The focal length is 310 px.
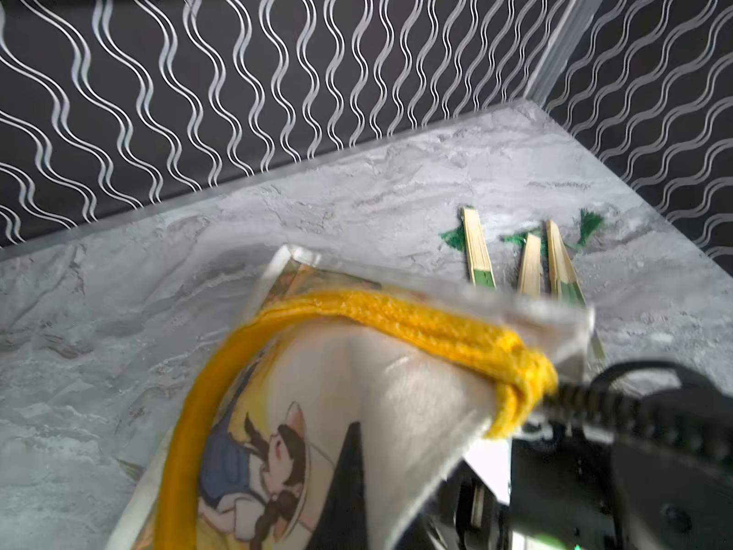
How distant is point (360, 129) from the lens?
53.9 cm

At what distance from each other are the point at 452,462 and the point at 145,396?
361 millimetres

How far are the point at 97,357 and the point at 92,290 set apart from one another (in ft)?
0.27

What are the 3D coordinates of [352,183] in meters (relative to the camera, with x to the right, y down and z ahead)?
(-0.021, -0.139, 0.488)

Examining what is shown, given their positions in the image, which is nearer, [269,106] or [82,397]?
[82,397]

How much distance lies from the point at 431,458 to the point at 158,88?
452mm

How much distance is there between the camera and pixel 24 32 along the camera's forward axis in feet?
0.91

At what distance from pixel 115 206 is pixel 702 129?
2.975 feet

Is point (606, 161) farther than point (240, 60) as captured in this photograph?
Yes

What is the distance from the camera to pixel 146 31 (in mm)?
314

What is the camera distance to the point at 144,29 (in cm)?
31.2

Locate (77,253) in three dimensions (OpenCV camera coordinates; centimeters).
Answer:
(-36.0, -2.6, 39.3)

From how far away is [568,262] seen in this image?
0.44 m

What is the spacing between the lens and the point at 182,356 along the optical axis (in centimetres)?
35.1

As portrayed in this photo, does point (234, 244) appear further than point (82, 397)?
Yes

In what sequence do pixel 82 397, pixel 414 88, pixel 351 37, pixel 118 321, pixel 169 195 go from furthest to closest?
1. pixel 414 88
2. pixel 169 195
3. pixel 351 37
4. pixel 118 321
5. pixel 82 397

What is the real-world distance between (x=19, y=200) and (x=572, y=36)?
36.66 inches

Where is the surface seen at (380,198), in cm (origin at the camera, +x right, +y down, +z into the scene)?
(2.2, -11.4, 47.9)

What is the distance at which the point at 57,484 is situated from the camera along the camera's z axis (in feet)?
0.96

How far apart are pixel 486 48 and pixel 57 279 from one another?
0.72 m

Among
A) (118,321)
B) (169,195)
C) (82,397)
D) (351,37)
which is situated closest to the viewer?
(82,397)

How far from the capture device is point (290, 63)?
40.3 cm

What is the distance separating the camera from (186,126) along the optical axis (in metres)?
0.40
